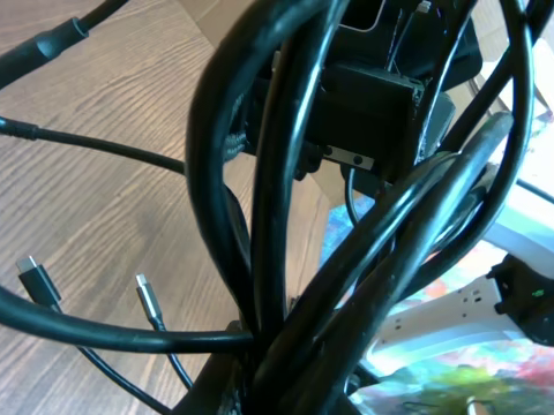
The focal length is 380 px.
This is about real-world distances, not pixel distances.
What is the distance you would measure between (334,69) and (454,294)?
1.172ft

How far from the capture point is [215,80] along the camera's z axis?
66 mm

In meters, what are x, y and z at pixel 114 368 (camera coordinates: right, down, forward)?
(-0.179, 0.177, 0.409)

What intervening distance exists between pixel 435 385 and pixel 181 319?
1337 mm

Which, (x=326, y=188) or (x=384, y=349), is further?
(x=326, y=188)

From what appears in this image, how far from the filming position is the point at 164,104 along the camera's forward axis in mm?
656

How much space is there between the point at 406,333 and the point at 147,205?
390mm

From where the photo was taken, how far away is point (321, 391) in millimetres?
61

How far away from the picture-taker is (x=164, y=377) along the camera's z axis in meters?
0.452

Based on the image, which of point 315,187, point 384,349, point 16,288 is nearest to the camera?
point 16,288

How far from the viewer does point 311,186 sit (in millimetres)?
999

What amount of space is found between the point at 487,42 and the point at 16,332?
90.7cm

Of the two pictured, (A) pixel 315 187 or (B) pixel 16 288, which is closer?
(B) pixel 16 288

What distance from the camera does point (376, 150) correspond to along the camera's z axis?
222 millimetres

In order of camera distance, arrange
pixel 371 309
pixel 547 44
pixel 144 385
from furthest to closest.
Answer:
pixel 547 44
pixel 144 385
pixel 371 309

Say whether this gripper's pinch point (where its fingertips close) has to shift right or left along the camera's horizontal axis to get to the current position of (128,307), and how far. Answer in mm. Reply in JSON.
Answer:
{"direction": "left", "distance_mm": 178}

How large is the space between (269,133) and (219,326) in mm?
524

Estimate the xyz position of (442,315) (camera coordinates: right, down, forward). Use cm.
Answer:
(19.8, 12.9, 44.8)

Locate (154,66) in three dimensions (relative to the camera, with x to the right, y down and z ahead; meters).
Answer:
(-0.223, -0.256, 0.675)

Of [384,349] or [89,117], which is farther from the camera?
[89,117]

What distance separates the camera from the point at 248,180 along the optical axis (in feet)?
2.537

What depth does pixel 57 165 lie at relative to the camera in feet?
1.479

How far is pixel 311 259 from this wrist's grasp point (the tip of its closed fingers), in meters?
0.762

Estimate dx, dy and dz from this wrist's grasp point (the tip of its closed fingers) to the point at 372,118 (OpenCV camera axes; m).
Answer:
(0.055, -0.084, 0.115)

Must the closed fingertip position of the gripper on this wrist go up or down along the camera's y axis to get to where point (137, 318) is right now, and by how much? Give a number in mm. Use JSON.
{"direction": "down", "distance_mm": 102}

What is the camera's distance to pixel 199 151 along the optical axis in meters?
0.070
